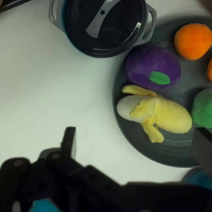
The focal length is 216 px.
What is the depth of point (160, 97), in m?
0.356
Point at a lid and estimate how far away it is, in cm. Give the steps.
Position in the image: (109, 27)
Edges: (63, 28), (142, 28)
Span in the image = 142 - 63 = 79 px
True span ~ 10.8 cm
Distance = focal length * true span / span in the image = 216 * 10.8 / 79 = 29.5 cm
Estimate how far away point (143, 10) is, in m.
0.284
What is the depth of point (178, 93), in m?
0.381
